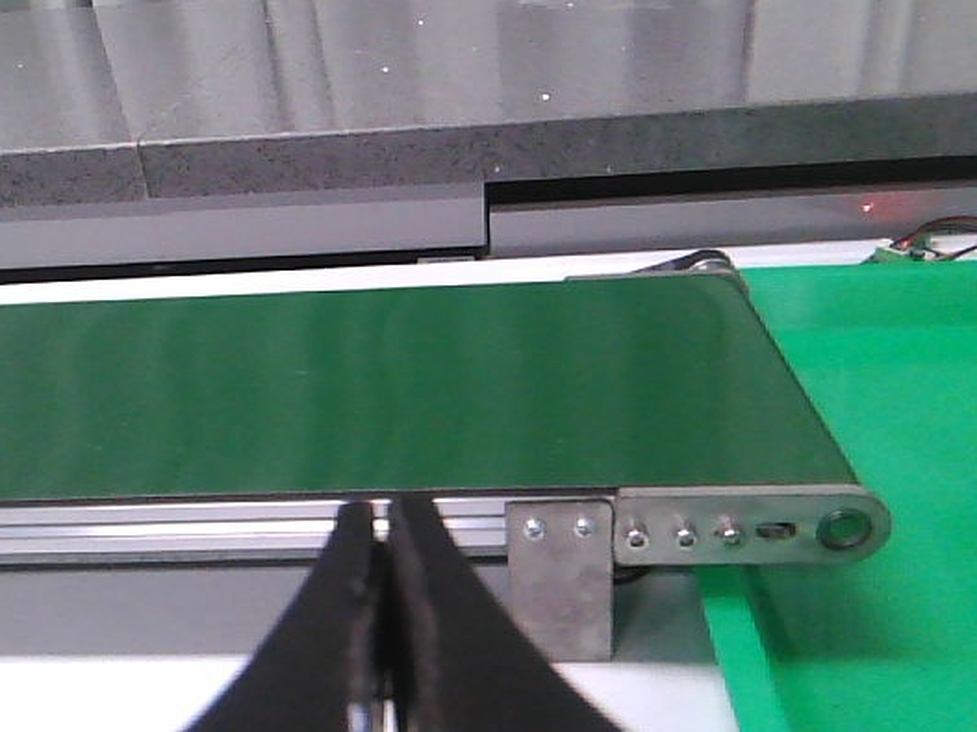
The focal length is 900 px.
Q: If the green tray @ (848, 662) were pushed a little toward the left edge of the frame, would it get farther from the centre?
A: no
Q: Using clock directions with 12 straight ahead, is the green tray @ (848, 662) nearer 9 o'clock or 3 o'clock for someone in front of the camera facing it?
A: 9 o'clock
